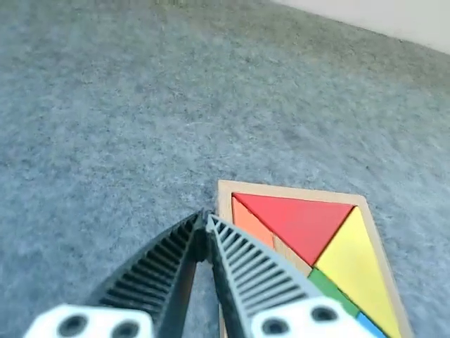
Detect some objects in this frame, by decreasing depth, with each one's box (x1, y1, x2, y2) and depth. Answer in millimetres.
- red triangle block: [233, 193, 354, 267], 218 mm
- yellow triangle block: [316, 207, 401, 338], 213 mm
- orange block: [232, 198, 274, 249], 206 mm
- green block: [308, 268, 359, 318], 198 mm

